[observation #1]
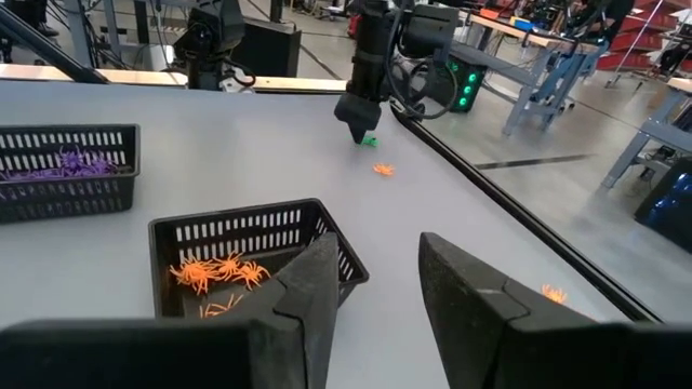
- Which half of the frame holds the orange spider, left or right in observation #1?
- left
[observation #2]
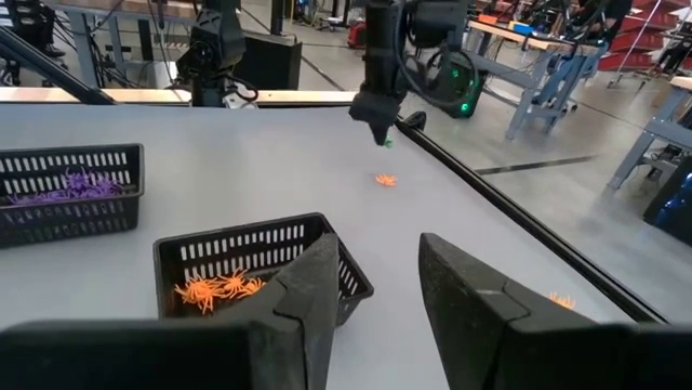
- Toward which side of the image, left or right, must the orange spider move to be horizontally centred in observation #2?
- right
